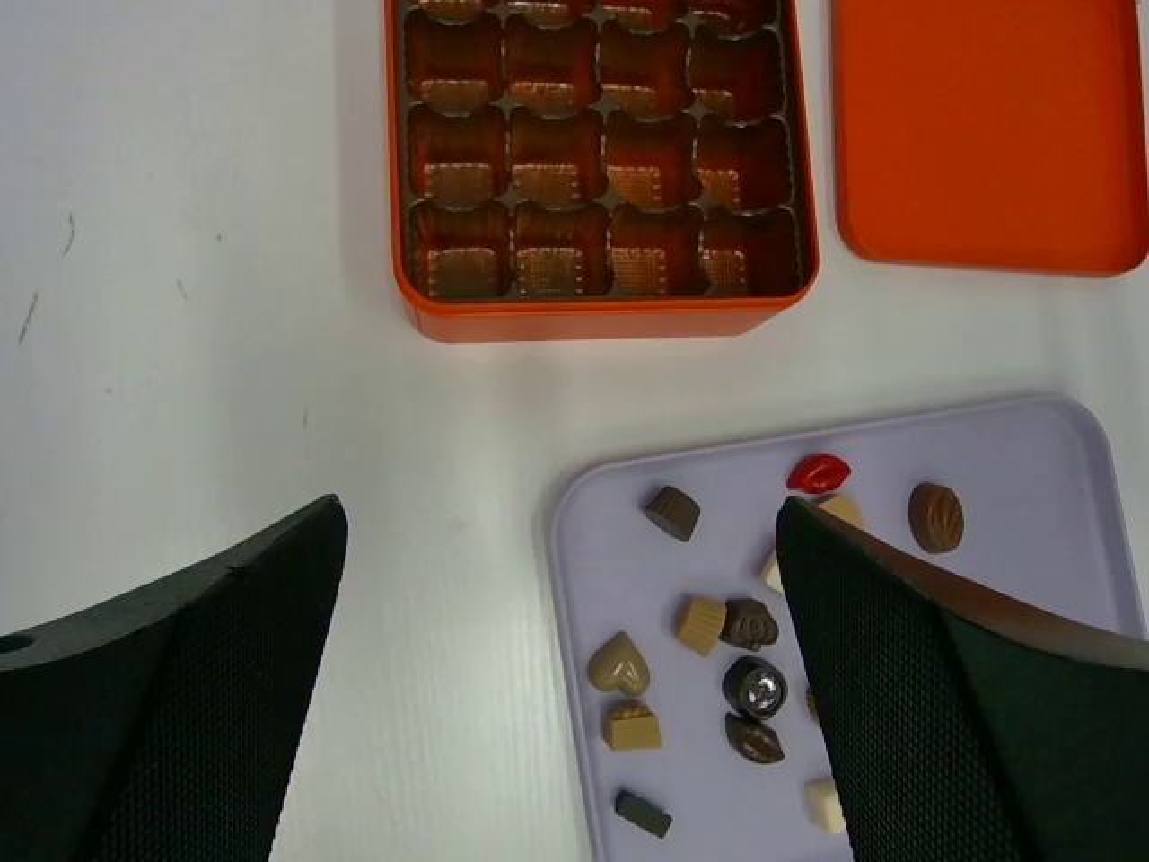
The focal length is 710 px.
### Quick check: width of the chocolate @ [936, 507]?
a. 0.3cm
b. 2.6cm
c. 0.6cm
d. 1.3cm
b

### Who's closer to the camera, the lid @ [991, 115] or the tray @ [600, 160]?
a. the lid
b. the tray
b

